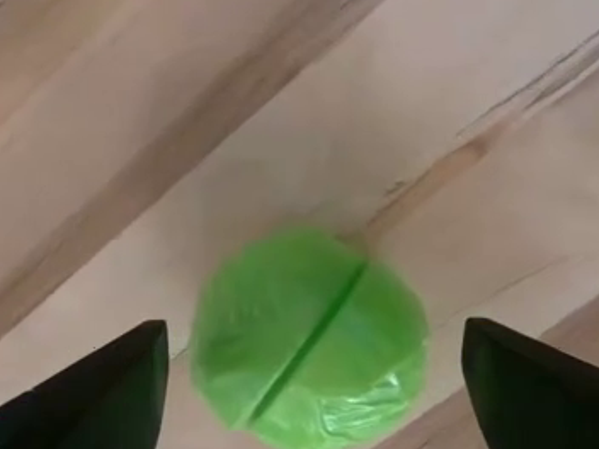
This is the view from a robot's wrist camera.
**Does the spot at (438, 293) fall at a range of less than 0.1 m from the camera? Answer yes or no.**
No

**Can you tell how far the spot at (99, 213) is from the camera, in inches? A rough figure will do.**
Roughly 6 in

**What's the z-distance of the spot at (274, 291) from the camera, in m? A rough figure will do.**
Roughly 0.12 m

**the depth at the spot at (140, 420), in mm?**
Roughly 87 mm

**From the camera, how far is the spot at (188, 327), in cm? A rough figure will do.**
Roughly 15 cm

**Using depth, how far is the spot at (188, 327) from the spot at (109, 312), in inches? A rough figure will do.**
Roughly 1 in

